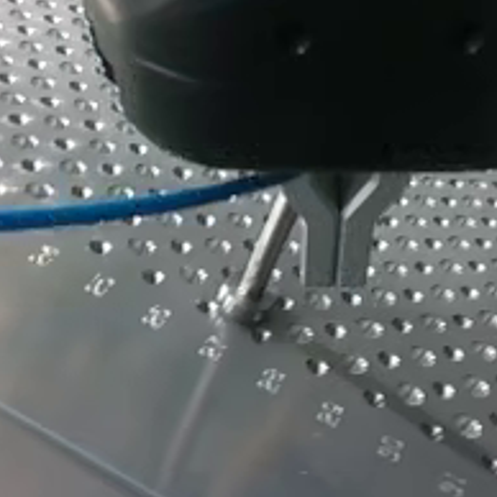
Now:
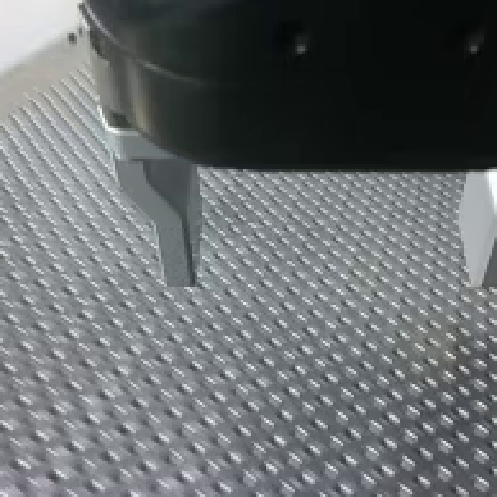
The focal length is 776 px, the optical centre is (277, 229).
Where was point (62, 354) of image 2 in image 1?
out of view
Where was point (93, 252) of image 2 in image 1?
out of view
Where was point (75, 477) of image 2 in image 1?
out of view
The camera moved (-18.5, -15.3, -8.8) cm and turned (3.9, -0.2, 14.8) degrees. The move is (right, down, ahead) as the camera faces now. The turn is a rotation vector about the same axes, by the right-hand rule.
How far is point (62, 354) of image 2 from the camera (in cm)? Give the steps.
In image 1: out of view, so can't triangulate
Depth ≈ 46.7 cm
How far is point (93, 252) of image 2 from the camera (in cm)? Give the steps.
In image 1: out of view, so can't triangulate
Depth ≈ 56.0 cm
